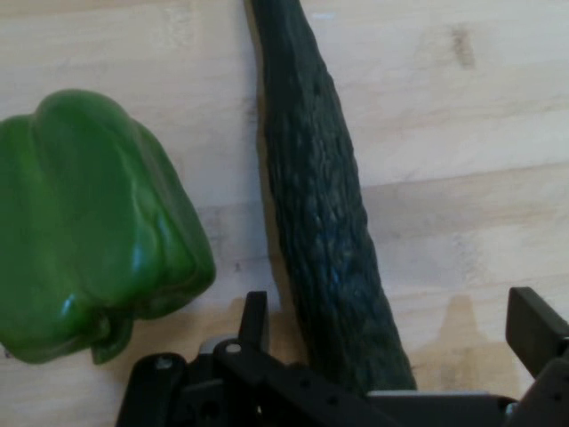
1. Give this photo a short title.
Gripper Over Fresh Vegetables
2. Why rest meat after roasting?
Resting lets the juices settle back into the meat, so less is lost when it's carved.
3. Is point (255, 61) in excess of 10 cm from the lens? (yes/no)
yes
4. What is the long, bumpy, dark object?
A cucumber
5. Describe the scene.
A green bell pepper and a long, dark green cucumber lie on a pale wooden surface. The black fingers of a gripper reach in from the bottom and right edges, with the cucumber between them.
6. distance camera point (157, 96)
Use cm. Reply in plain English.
23.3 cm or so.
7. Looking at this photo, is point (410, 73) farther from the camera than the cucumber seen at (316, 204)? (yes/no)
yes
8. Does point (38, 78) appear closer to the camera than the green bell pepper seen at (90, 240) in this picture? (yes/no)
no
